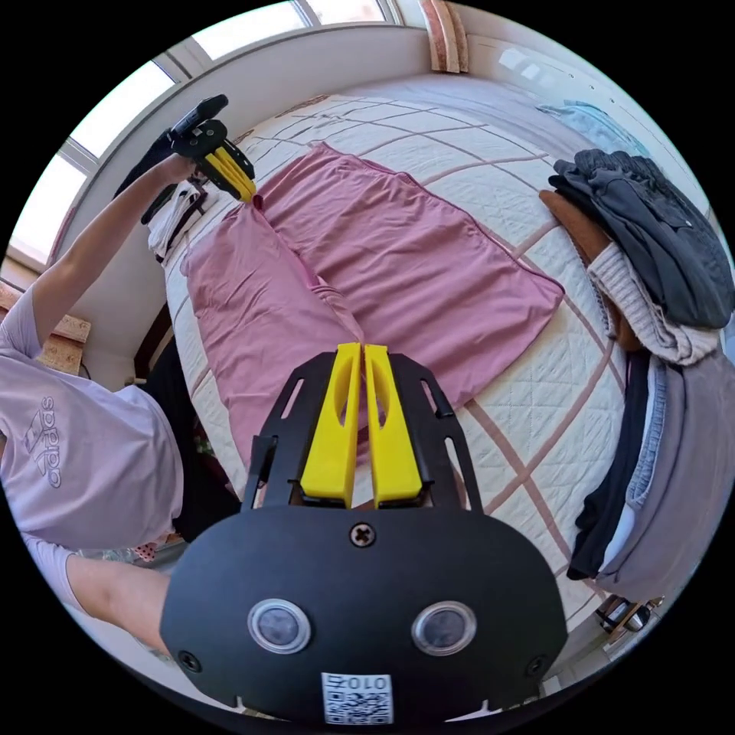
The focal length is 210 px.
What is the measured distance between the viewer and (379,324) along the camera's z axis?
0.248 m

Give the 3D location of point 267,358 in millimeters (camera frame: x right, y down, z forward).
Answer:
(-133, -21, 264)

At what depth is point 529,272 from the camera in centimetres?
22.4

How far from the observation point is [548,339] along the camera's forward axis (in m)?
0.207

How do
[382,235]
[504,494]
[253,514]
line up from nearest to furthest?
[253,514]
[504,494]
[382,235]

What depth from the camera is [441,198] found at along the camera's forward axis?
265 millimetres

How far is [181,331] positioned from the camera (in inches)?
13.14

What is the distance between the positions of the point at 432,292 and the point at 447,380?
10.8cm

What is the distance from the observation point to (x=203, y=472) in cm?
44.3

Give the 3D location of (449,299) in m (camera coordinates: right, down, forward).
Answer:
(0.097, -0.090, 0.238)

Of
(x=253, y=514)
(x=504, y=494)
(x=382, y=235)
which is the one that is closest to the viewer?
(x=253, y=514)

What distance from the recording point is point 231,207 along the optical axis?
366 millimetres

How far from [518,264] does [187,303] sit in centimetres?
58.8

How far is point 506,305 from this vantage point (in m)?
0.224

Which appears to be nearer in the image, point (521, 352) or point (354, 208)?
point (521, 352)

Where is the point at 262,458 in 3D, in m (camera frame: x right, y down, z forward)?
(-0.038, 0.030, 0.067)

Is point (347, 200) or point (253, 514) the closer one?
point (253, 514)

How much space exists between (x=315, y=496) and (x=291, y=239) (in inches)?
14.52

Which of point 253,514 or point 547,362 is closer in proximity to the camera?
point 253,514

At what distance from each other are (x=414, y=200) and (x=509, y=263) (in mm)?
179

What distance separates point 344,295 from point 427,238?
0.142 m

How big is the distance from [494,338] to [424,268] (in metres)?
0.123

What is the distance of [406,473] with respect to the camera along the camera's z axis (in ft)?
0.214
